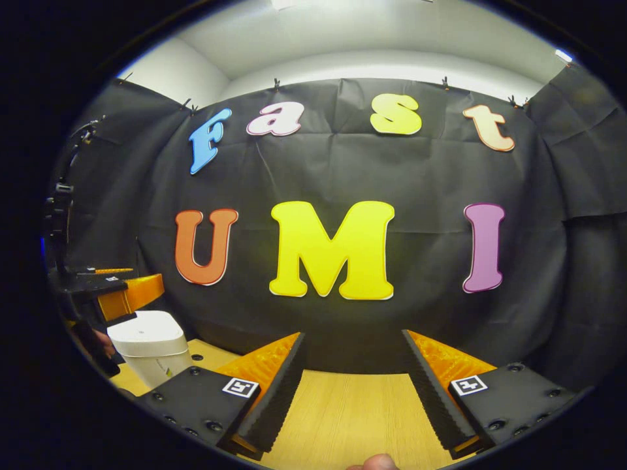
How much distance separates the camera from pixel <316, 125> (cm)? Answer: Roughly 67.1 centimeters.
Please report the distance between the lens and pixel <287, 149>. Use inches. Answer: 26.2 inches, roughly.
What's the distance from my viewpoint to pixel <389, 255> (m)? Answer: Estimated at 0.525 meters.
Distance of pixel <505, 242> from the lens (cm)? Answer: Pixel <505, 242> sits about 44.0 centimeters away.
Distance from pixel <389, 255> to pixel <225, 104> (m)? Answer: 1.082 meters or so.
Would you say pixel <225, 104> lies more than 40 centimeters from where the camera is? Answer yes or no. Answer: Yes.
